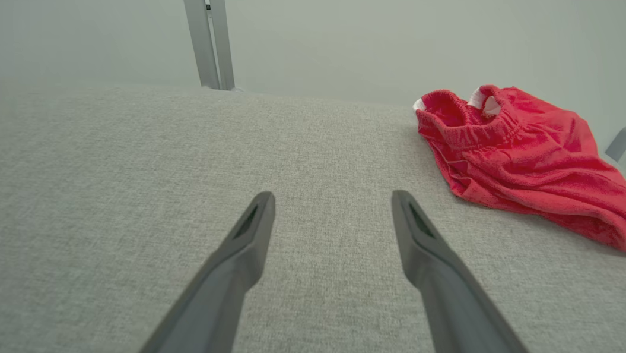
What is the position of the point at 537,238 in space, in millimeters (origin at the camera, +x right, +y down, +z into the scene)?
(144, 40, 181)

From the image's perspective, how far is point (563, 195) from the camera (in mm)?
180

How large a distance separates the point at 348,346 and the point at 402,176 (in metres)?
0.130

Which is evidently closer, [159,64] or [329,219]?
[329,219]

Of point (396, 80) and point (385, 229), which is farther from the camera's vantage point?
point (396, 80)

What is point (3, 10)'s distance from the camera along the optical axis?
0.589 meters

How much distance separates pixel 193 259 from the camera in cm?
15.4

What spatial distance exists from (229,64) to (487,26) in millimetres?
527

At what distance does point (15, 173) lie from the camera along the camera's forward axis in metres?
0.197

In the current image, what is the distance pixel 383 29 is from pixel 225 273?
60.5 centimetres

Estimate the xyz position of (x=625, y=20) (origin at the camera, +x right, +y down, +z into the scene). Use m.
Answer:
(0.609, -0.304, 0.519)

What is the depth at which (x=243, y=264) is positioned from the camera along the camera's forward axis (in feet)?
0.263

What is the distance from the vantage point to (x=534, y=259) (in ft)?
0.552

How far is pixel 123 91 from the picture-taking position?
12.84 inches

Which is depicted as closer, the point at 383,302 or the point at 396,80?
the point at 383,302

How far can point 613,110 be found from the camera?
629 mm

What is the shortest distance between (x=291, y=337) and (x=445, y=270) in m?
0.083

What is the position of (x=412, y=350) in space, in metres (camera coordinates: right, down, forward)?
(0.043, 0.076, 0.126)

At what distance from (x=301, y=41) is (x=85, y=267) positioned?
55.5 centimetres

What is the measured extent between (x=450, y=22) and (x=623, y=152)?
0.565m

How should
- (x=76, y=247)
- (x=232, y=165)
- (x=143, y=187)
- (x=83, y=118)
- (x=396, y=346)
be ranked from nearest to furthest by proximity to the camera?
(x=396, y=346) → (x=76, y=247) → (x=143, y=187) → (x=232, y=165) → (x=83, y=118)

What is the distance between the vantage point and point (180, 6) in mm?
570

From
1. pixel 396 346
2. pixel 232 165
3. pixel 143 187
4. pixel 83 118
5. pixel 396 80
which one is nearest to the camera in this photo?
pixel 396 346
